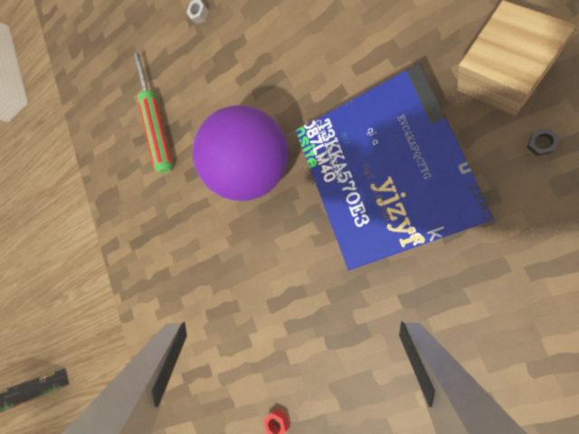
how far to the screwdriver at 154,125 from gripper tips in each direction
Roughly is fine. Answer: Roughly 123mm left, 54mm up and 206mm forward.
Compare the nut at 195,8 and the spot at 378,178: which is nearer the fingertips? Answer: Closest is the spot at 378,178.
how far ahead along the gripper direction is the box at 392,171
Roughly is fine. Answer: The box at 392,171 is 99mm ahead.
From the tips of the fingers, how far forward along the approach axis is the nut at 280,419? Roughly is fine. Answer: 69mm forward.
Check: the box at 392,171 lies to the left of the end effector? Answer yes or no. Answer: no
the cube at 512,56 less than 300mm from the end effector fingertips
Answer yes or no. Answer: yes
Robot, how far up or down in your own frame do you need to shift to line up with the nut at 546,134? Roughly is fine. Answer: About 63mm up.
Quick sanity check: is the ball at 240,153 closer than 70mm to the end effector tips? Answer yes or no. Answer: no
